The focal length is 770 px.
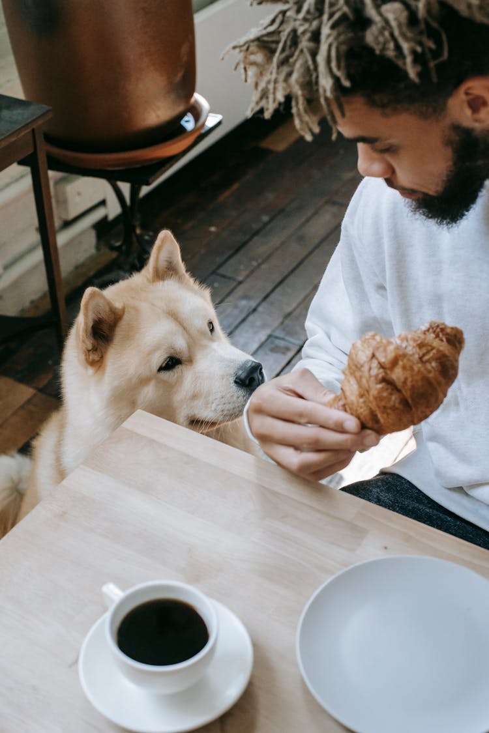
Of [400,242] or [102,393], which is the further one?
[102,393]

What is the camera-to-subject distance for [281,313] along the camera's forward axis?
2.55 meters

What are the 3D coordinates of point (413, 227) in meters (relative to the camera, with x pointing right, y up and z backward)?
(0.24, 0.20, -1.09)

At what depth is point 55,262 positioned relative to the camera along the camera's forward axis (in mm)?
2084

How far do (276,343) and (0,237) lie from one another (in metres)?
0.93

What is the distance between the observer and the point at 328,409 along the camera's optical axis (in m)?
0.91

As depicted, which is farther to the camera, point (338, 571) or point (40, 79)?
point (40, 79)

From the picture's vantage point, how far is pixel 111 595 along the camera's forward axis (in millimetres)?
730

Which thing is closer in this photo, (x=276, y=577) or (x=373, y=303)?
(x=276, y=577)

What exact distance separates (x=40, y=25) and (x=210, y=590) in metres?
1.56

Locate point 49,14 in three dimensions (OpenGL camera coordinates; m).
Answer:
(-0.47, 0.84, -1.83)

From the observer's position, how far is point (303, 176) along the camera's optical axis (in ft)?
10.6

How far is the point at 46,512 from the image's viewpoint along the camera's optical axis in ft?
2.97

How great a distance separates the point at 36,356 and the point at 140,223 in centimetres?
78

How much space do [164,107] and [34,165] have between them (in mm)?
407

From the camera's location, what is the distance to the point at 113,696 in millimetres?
701

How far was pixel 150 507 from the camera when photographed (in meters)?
0.91

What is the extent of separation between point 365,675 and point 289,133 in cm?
315

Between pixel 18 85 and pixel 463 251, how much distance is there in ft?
6.04

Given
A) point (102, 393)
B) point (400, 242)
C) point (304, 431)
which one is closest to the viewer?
point (304, 431)

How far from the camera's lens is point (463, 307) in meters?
1.05

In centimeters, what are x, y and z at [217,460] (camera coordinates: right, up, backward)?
(-3, -12, -96)

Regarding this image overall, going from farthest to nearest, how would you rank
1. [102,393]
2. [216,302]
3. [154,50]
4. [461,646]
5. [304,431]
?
[216,302]
[154,50]
[102,393]
[304,431]
[461,646]
